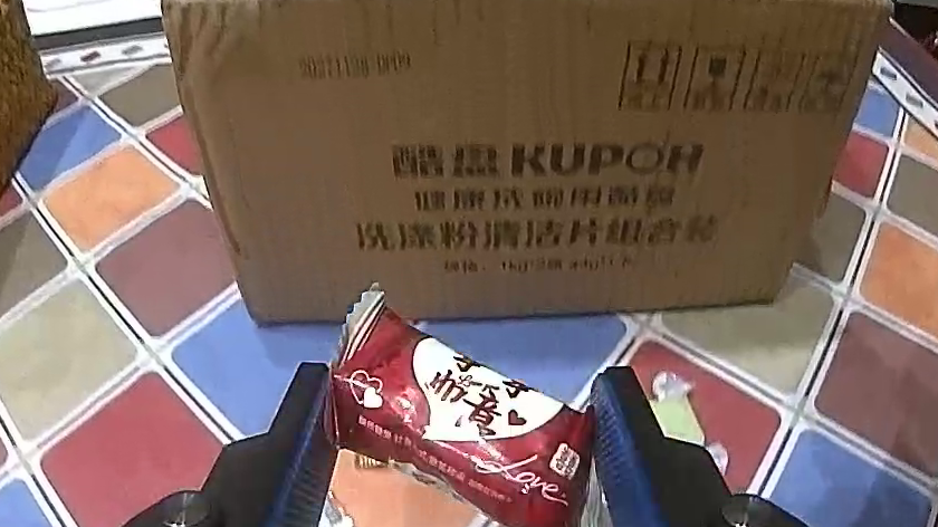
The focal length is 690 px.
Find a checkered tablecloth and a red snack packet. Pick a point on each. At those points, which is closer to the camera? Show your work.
Checkered tablecloth: at (116, 433), depth: about 24.0 cm
Red snack packet: at (462, 428), depth: about 10.6 cm
Depths: 10.6 < 24.0
Answer: red snack packet
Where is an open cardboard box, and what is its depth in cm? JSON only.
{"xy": [529, 143], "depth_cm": 21.6}
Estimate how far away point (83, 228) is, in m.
0.326
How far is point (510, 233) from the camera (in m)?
0.245
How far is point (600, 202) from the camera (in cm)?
23.5
